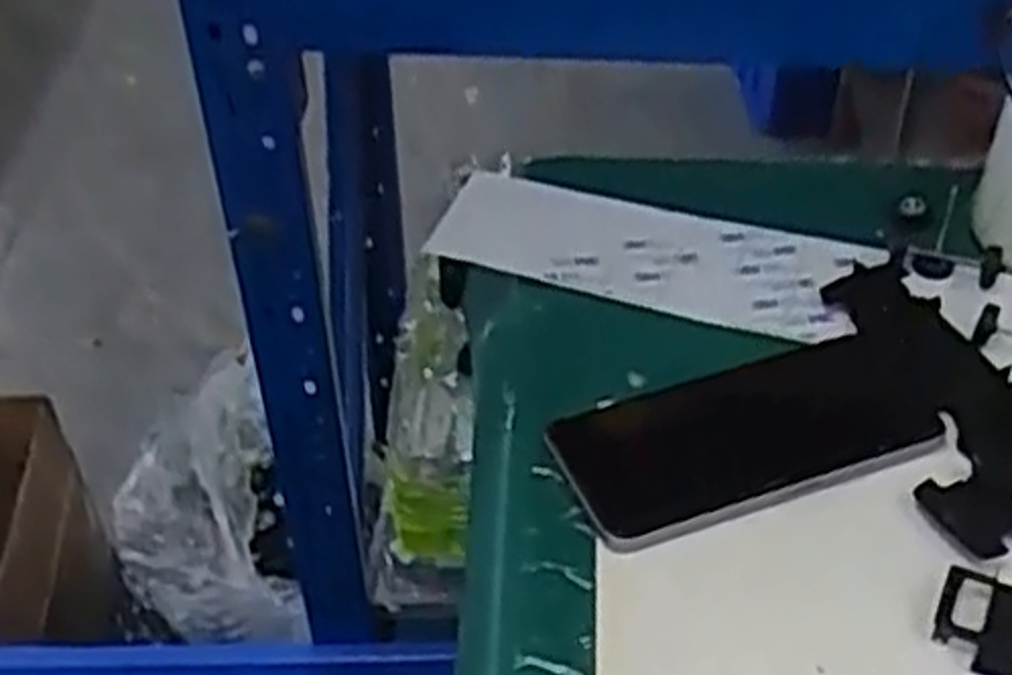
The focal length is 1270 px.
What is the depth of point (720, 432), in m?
0.540
